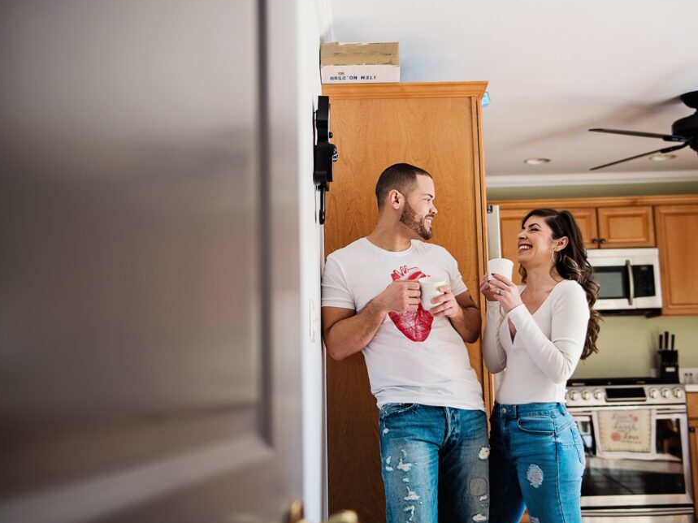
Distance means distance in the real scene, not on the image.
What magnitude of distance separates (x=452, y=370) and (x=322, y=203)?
609mm

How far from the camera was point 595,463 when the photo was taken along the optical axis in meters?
3.88

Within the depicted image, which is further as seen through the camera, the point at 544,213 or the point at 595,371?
the point at 595,371

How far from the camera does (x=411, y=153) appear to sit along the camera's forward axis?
7.00ft

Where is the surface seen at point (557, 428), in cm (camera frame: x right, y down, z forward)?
(58, 46, 162)

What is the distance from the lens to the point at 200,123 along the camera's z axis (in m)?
0.46

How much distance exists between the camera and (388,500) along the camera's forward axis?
5.16 feet

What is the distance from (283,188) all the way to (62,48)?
16.6 inches

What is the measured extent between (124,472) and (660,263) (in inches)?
191

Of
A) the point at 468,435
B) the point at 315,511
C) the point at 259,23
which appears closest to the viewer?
the point at 259,23

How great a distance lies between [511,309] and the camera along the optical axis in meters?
1.70

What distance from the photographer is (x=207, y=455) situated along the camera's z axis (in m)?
0.44

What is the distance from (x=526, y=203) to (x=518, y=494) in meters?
3.16

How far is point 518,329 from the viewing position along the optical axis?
1673 millimetres

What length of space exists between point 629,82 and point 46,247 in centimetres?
343

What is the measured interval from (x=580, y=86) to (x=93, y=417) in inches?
132

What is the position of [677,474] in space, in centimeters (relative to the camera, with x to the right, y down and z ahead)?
(220, 143, 392)

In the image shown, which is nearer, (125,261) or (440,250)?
(125,261)

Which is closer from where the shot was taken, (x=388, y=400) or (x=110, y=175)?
(x=110, y=175)

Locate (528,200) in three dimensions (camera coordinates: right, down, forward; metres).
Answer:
(1.42, -0.48, 4.62)

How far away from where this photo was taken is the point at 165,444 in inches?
15.2

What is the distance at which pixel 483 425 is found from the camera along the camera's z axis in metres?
1.68

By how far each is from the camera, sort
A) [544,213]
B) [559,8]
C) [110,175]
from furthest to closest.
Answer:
[559,8] → [544,213] → [110,175]
